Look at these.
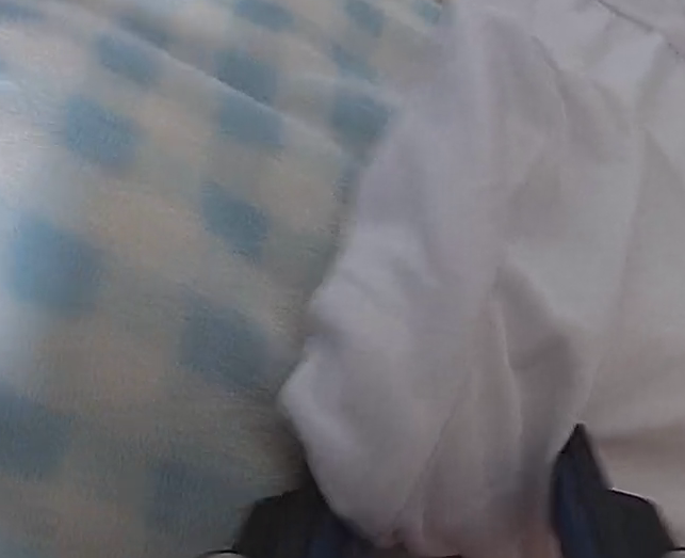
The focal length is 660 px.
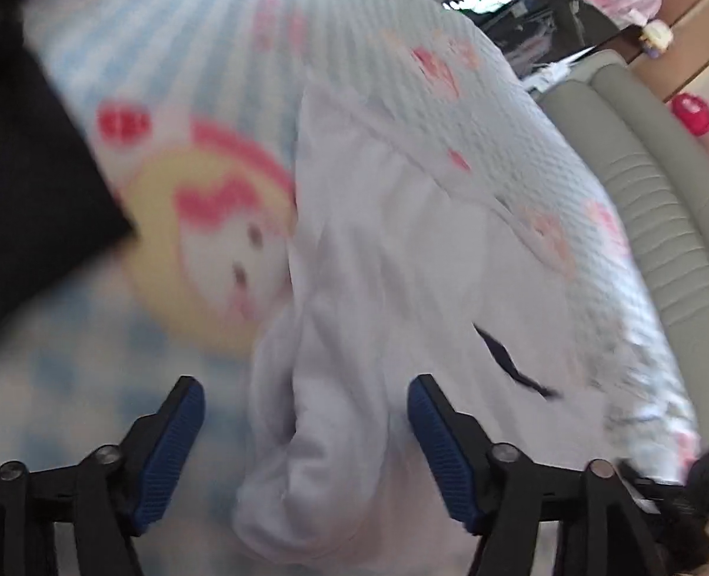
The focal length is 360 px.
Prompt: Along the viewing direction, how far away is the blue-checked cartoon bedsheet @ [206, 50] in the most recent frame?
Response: about 0.205 meters

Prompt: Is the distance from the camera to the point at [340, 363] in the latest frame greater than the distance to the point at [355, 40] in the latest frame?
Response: no

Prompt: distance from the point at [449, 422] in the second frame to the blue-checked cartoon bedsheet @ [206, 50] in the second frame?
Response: about 0.271 meters

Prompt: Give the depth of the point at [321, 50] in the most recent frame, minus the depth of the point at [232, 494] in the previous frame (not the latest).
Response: 0.210 meters

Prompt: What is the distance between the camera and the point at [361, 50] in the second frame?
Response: about 0.389 meters

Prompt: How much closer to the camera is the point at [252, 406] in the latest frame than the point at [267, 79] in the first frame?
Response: 0.039 meters

